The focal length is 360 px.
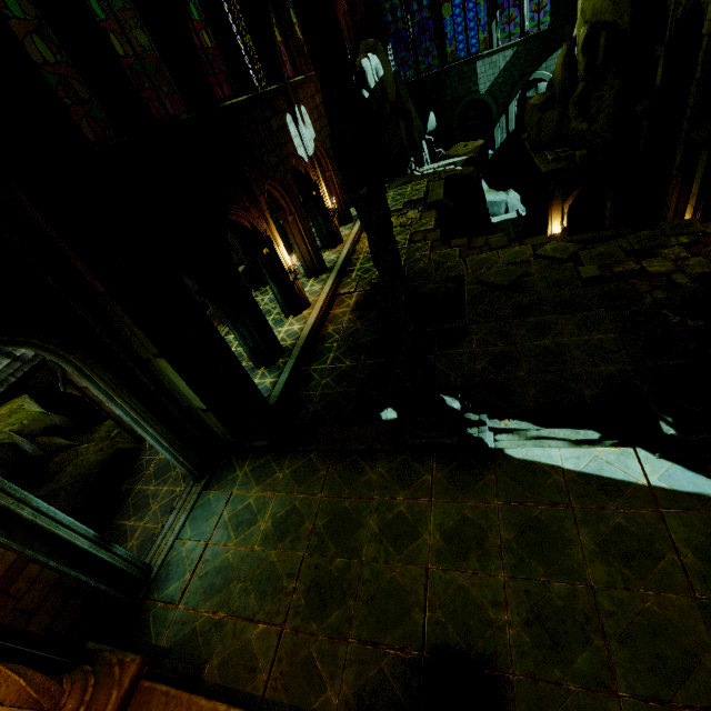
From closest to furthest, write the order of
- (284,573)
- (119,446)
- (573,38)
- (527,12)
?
(284,573)
(119,446)
(573,38)
(527,12)

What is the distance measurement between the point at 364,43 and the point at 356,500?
2895cm

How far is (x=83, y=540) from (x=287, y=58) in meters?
19.3

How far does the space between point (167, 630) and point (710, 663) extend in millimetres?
7653

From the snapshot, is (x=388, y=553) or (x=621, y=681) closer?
(x=621, y=681)

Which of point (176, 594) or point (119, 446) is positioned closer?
point (176, 594)

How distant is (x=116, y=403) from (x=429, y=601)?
6.45 m

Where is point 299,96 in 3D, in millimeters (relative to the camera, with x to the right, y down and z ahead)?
(-2513, -11618, 15922)

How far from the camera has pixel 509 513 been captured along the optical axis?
5824 mm

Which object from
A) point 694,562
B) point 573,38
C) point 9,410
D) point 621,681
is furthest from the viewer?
point 573,38

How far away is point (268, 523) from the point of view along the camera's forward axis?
23.2 feet

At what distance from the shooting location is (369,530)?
6.34 m

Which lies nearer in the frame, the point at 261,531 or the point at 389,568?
the point at 389,568

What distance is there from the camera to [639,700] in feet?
13.0

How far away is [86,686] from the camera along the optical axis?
452 centimetres

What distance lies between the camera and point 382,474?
705cm

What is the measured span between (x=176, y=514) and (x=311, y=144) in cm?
1605

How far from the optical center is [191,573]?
675 centimetres

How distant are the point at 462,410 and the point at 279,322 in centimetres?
843

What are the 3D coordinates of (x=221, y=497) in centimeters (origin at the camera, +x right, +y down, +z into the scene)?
(-298, 315, 790)

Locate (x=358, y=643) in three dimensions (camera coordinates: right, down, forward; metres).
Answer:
(0.04, 4.18, 5.16)

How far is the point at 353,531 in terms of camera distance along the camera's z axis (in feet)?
21.1

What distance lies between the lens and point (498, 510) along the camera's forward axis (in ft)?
19.4
